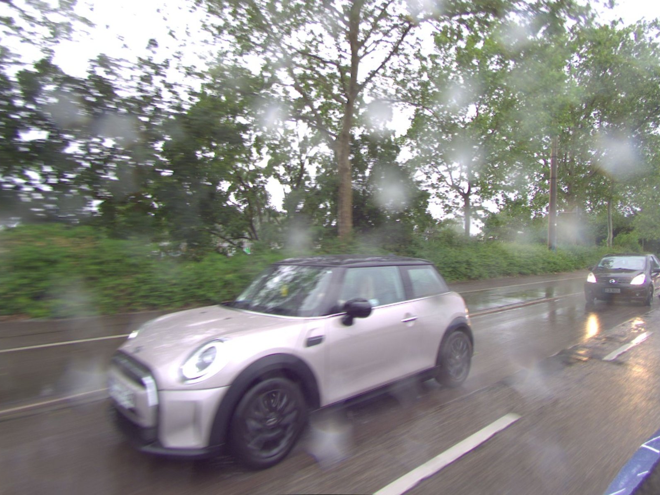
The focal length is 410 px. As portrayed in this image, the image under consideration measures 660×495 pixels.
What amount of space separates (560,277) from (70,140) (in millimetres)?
20411

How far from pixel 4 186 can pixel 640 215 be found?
181ft

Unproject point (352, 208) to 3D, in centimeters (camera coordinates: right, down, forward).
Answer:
(88, -146, 1570)

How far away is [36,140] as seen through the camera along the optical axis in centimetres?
906

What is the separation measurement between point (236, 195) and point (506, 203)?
18301mm

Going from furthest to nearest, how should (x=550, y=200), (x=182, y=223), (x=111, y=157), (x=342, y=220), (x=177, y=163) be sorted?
(x=550, y=200)
(x=342, y=220)
(x=182, y=223)
(x=177, y=163)
(x=111, y=157)

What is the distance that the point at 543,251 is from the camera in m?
23.8

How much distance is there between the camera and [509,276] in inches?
768

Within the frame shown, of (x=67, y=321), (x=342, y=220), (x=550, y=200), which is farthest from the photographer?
(x=550, y=200)

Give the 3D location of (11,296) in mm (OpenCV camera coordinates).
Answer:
(-5597, 834, 7163)

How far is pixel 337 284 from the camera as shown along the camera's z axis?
509 centimetres

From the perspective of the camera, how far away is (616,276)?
38.0 ft

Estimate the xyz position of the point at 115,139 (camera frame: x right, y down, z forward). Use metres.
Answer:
(-5.55, -2.69, 10.52)

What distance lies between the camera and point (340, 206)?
47.3ft

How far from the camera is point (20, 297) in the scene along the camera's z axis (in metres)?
7.14

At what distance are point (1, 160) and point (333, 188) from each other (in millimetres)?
9338

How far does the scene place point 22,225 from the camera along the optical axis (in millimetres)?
8181

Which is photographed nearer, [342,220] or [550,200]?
[342,220]

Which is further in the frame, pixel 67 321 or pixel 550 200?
pixel 550 200

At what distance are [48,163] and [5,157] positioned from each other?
1776mm

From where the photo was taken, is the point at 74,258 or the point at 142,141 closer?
the point at 74,258

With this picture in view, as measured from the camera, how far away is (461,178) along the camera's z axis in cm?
2222

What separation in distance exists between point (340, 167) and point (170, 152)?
5.60 metres
